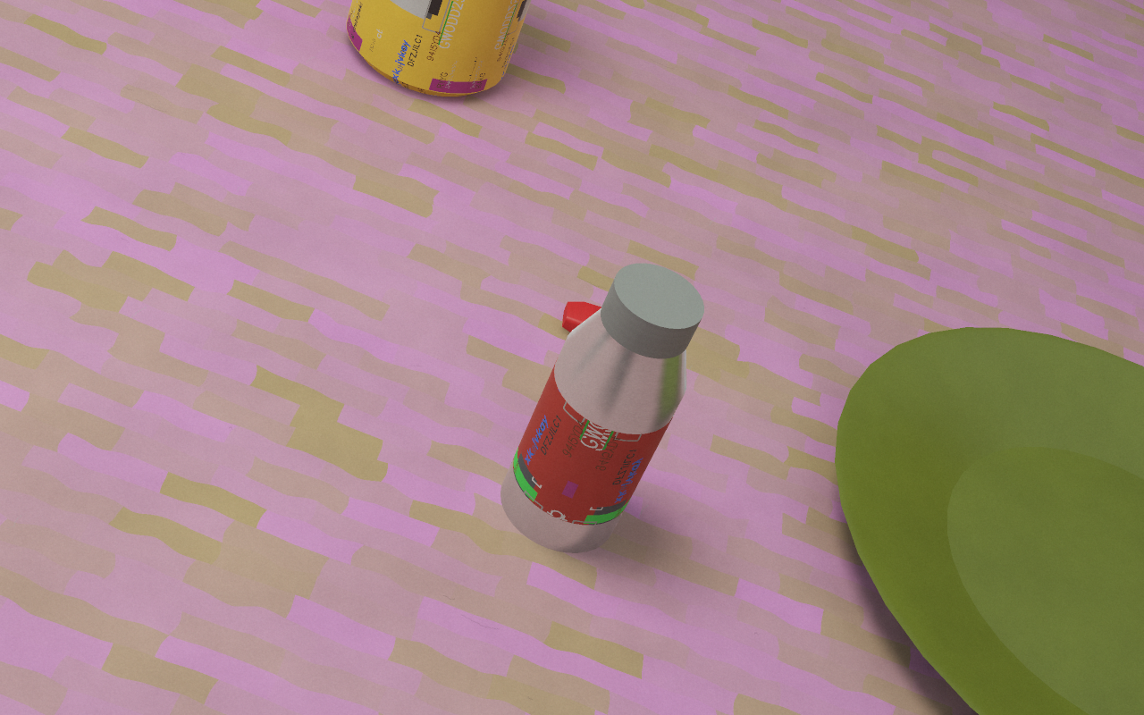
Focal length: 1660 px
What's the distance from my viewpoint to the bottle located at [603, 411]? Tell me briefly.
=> About 0.522 meters.
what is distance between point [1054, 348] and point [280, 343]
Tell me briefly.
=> Just about 0.338 meters.
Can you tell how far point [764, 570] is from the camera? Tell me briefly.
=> 0.590 meters from the camera.
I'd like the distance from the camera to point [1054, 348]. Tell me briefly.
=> Approximately 0.720 meters.
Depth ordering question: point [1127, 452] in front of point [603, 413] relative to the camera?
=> nope
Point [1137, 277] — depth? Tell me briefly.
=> Roughly 0.827 meters.
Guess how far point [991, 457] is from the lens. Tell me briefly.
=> Roughly 0.675 meters.
